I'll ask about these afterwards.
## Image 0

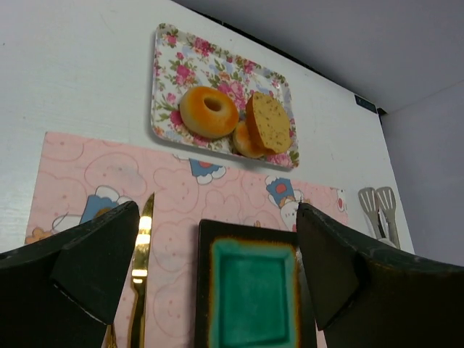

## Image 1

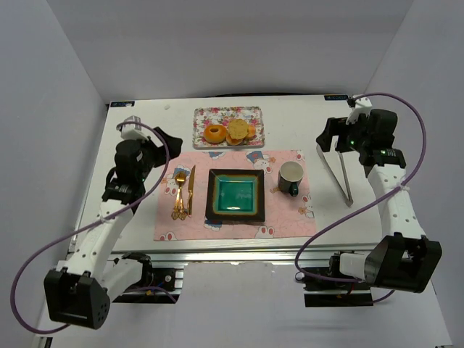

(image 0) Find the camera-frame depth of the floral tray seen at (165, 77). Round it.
45 centimeters.
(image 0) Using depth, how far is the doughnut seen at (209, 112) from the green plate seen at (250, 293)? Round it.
27 centimeters.
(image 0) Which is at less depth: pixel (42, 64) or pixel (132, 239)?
Pixel (132, 239).
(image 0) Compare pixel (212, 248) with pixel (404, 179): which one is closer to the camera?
Pixel (212, 248).
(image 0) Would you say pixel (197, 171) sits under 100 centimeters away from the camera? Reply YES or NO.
YES.
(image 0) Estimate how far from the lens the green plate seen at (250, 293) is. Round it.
41 centimeters.
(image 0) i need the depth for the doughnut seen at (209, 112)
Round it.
42 centimeters.
